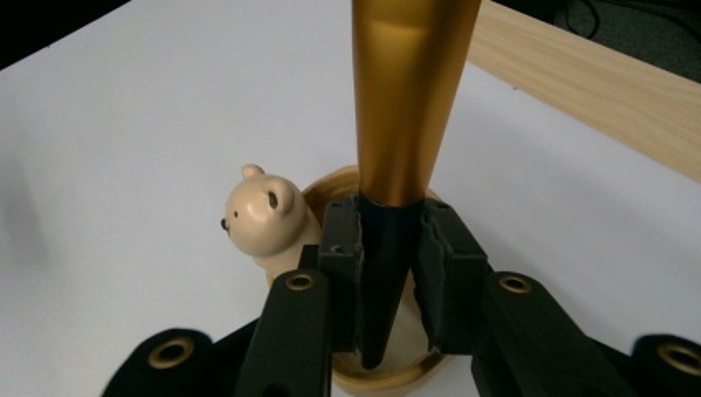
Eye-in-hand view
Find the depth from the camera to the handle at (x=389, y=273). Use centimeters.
Somewhere near 9.8 centimeters.
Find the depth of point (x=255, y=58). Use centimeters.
Somewhere near 31.4 centimeters.
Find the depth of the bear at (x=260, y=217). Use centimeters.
Somewhere near 10.5 centimeters.
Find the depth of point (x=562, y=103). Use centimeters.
Somewhere near 25.8 centimeters.
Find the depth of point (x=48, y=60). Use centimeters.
Somewhere near 37.6 centimeters.
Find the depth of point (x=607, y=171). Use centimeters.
Somewhere near 20.3 centimeters.
